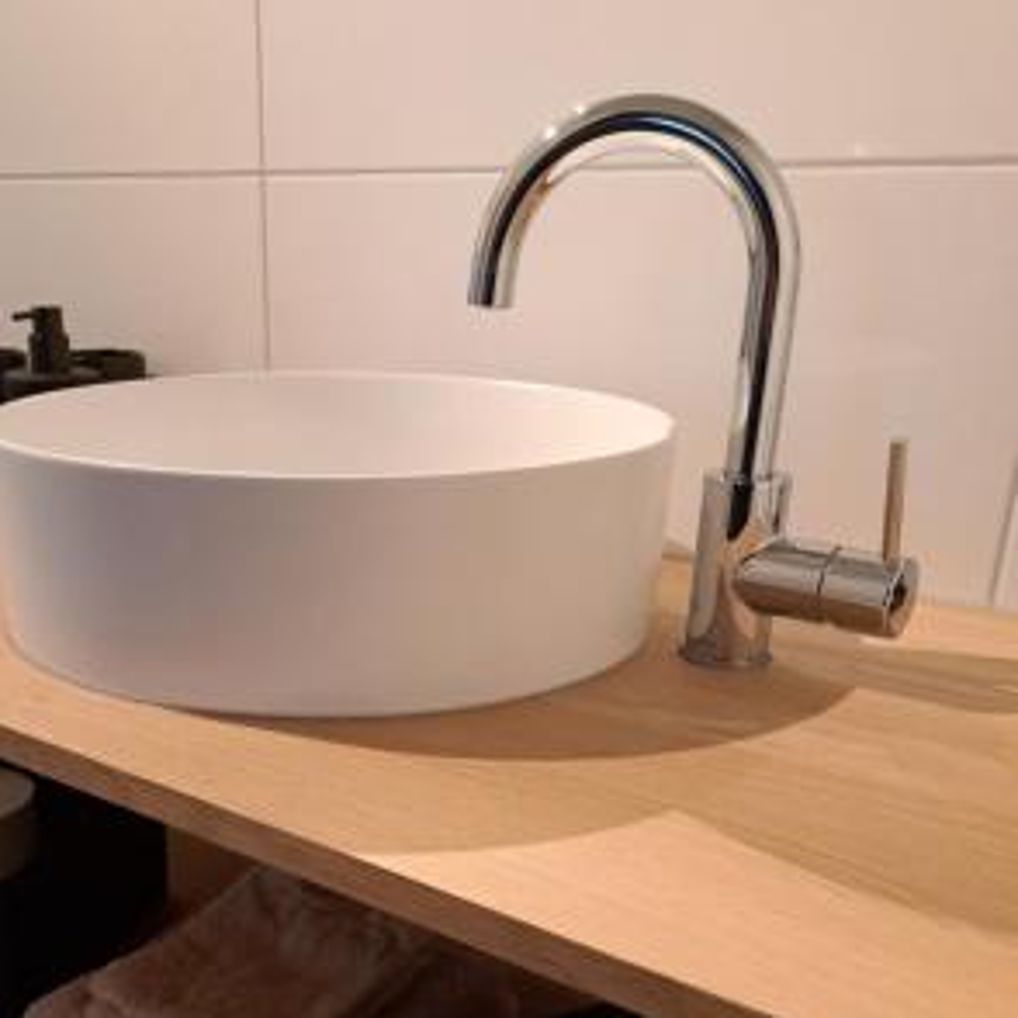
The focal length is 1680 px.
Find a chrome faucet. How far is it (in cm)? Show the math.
Position in the image: (746, 479)
Edge pixels: (607, 105), (836, 624)
Span in the image = √((836 − 607)² + (624 − 105)²) = 567 px
Actual span ≈ 30.3 cm
Distance from the camera = focal length × actual span ÷ span in the image = 1680 × 30.3 ÷ 567 = 89.8 cm
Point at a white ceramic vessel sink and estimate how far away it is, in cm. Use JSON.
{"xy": [327, 534], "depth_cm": 84.5}
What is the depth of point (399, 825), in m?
0.785
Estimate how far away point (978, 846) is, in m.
0.774
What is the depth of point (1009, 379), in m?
1.032
